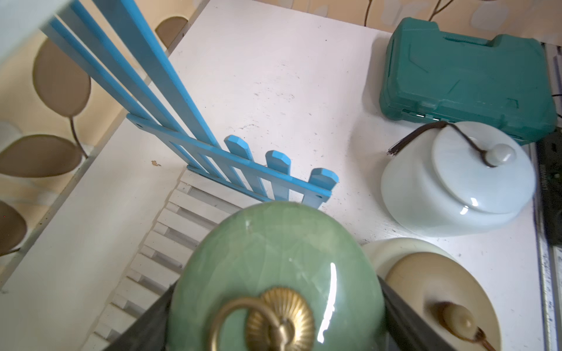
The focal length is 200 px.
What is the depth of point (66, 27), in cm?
12.5
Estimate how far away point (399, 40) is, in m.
0.353
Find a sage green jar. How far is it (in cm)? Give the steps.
Pixel: (279, 244)
Endpoints: (181, 276), (376, 276)
Span in the image = 376 − 181 = 195 px
Physical span ≈ 7.0 cm
Depth = focal length × physical span / span in the image = 200 × 7.0 / 195 = 7.2 cm
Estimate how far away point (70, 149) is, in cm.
33.5
